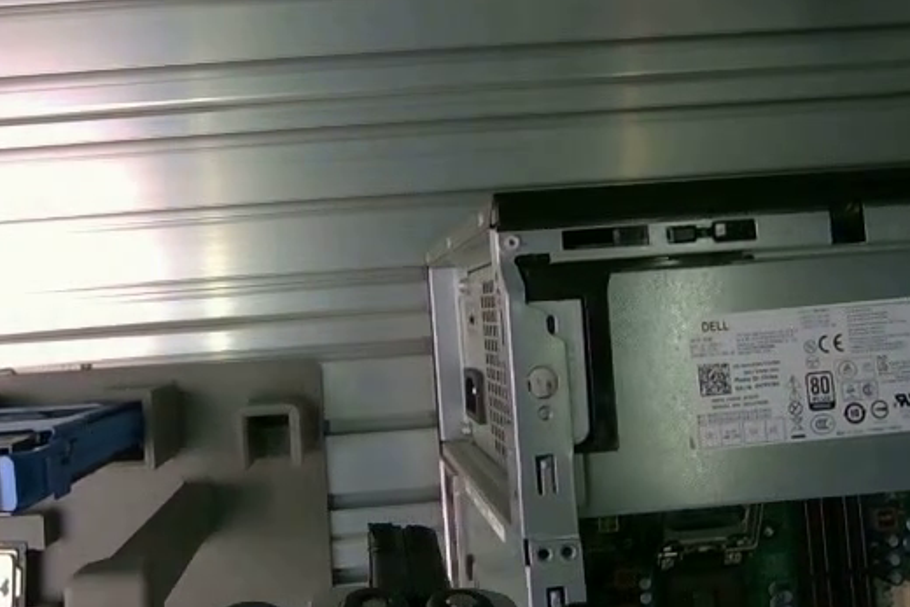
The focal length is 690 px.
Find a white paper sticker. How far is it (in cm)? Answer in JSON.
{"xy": [812, 371], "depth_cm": 21.8}
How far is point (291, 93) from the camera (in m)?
0.38
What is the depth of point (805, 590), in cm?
35.2
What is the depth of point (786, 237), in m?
0.21
